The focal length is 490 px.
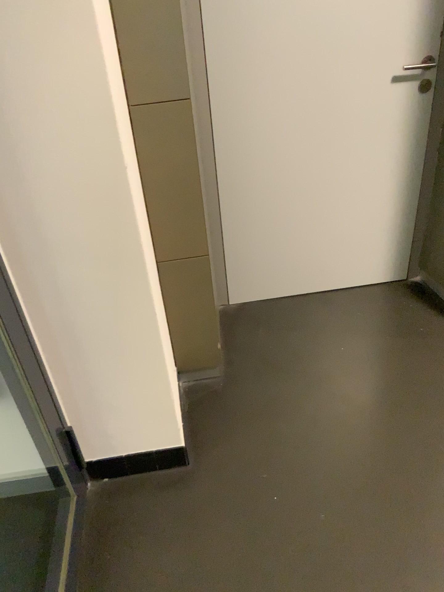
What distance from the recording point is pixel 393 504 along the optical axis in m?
1.49

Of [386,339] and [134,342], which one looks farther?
[386,339]

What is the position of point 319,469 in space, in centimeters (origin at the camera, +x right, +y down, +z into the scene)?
(32, 59, 161)

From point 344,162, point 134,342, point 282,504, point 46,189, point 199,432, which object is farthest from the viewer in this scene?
point 344,162

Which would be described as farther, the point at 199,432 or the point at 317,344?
the point at 317,344

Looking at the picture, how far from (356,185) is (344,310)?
58 centimetres

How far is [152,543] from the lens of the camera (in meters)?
1.45

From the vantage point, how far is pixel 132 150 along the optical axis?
1.18m

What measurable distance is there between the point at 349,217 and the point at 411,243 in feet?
1.17

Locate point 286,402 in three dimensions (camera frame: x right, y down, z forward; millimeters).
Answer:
(248, 426, 1866)

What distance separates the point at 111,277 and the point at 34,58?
0.52 meters

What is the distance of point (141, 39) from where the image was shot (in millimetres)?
1286

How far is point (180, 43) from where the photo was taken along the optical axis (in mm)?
1400

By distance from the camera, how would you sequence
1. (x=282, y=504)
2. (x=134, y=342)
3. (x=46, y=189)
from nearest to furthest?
(x=46, y=189), (x=134, y=342), (x=282, y=504)

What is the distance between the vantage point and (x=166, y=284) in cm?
172

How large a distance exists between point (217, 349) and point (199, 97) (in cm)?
98

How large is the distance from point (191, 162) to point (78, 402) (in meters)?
0.80

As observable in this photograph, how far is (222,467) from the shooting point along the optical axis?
165 cm

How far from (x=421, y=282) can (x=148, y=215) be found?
4.56 feet

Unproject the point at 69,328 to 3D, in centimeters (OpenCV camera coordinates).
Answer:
(-41, 10, 133)

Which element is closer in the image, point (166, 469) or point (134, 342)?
point (134, 342)

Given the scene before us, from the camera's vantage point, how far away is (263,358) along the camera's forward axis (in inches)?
82.1

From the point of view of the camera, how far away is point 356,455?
5.39 ft
